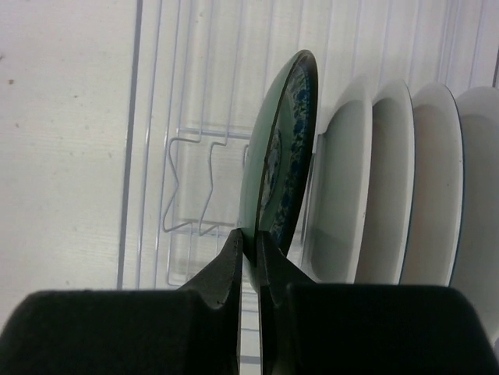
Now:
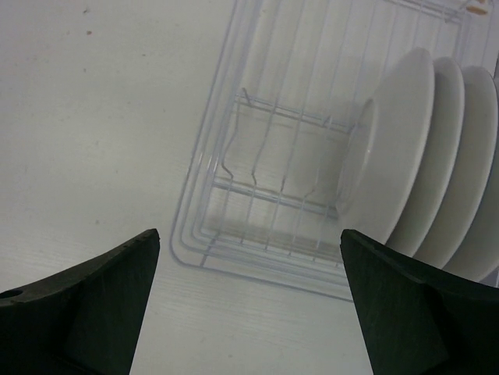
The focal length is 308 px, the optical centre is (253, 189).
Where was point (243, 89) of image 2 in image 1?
[192, 116]
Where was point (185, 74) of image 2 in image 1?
[124, 110]
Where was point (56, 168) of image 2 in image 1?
[15, 234]
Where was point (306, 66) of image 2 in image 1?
[260, 73]
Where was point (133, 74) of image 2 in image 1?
[69, 121]
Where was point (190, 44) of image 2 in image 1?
[123, 74]
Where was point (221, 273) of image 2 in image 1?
hidden
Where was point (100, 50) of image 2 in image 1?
[28, 100]
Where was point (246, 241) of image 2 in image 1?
hidden
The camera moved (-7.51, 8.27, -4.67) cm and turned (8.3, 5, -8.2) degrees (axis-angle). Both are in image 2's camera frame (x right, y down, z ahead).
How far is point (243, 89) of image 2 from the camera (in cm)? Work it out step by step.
Same point in image 1: (192, 116)
Lens distortion: small
Without the rotation = (192, 116) rotated by (-8.3, -5, 8.2) degrees = (173, 151)
Disparity in x = 173 - 243 = -70 px
Pixels from centre = 173 - 253 = -80 px
Depth = (focal length * move right - pixels from centre * move ahead) / disparity = (308 * (-7.51) - (-80) * (-4.67)) / (-70) = (-2313.08 - 373.6) / (-70) = -2686.68 / (-70) = 38.4 cm
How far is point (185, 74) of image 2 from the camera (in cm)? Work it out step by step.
Same point in image 1: (124, 110)
Lens distortion: small
Without the rotation = (124, 110) rotated by (-8.3, -5, 8.2) degrees = (106, 134)
Disparity in x = 106 - 185 = -79 px
Pixels from centre = 106 - 253 = -147 px
Depth = (focal length * move right - pixels from centre * move ahead) / disparity = (308 * (-7.51) - (-147) * (-4.67)) / (-79) = (-2313.08 - 686.49) / (-79) = -2999.57 / (-79) = 38.0 cm
